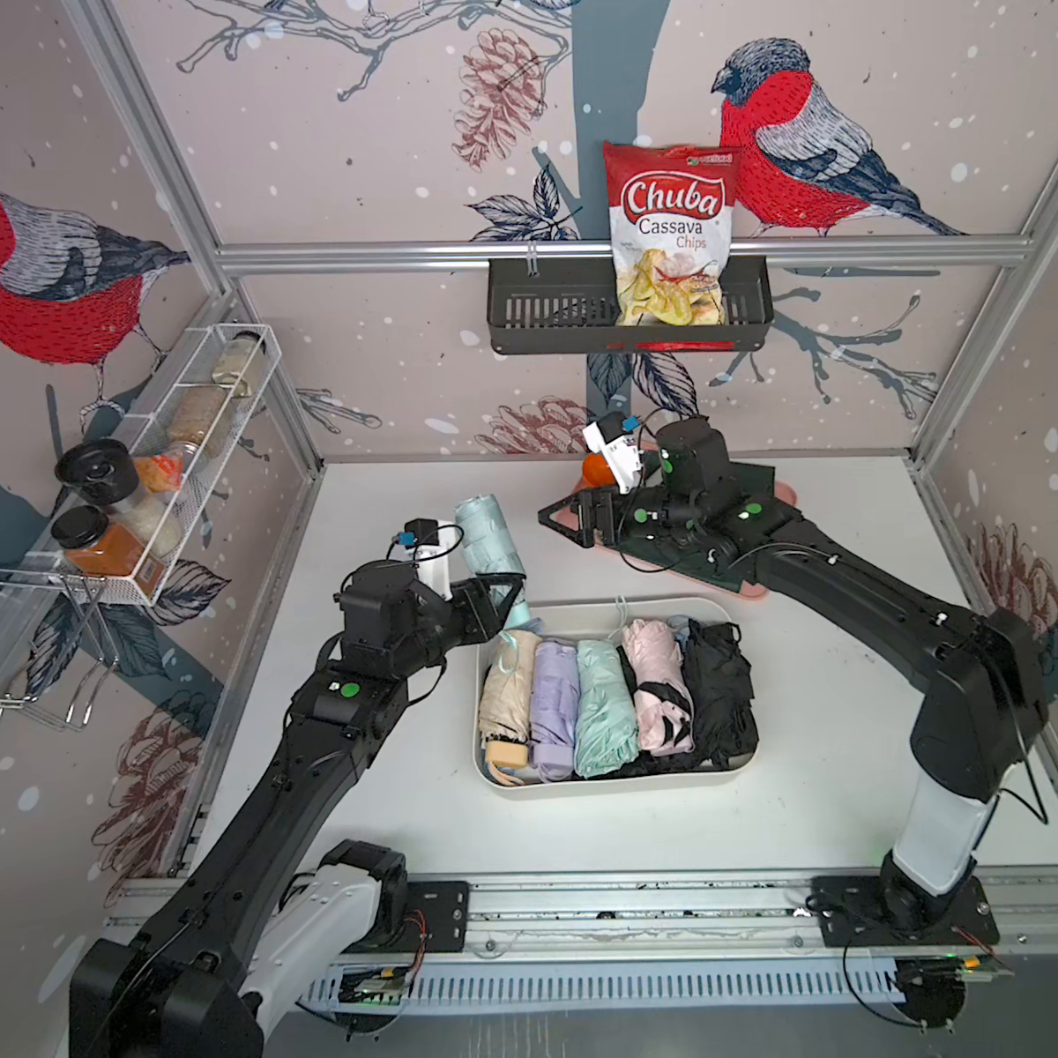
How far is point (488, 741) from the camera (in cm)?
81.1
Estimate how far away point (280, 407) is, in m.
1.15
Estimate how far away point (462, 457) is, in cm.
126.9
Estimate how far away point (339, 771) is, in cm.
51.2
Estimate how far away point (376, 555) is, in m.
1.08
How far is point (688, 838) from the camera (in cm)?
82.5
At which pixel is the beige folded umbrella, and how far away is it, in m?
(510, 675), 0.839 m
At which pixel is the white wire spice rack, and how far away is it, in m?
(182, 440), 0.767 m
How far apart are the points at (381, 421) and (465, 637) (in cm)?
67.0
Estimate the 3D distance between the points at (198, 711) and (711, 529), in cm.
79.6
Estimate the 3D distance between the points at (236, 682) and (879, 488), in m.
1.15
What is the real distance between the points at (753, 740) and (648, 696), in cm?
13.9
